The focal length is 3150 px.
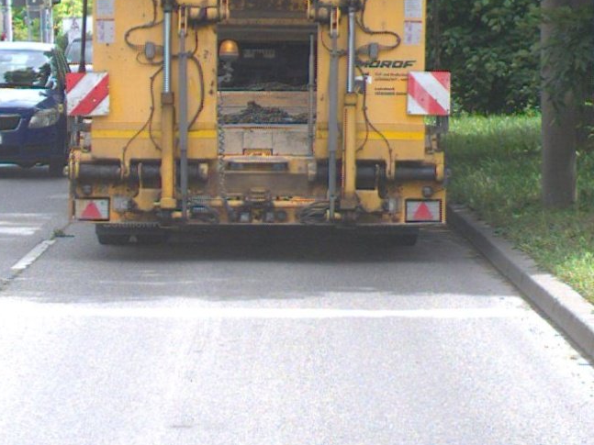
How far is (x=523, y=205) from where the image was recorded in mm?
24955

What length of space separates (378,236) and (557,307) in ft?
14.3

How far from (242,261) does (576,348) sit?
19.1 ft

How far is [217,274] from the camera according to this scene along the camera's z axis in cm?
1998

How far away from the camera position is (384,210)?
20408 mm

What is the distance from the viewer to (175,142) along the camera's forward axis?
20.4 meters

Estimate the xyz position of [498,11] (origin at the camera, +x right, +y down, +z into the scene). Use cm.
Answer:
(320, -334, 5001)

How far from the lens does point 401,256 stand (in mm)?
21886

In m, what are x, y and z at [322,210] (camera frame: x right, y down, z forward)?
(0.17, -0.08, 20.66)

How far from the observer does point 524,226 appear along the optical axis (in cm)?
2291

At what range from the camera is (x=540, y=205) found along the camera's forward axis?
2461 cm

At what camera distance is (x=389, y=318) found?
1727cm

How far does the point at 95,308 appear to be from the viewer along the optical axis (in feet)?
57.9

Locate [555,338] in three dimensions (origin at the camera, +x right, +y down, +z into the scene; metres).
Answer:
(1.33, 0.59, 16.23)
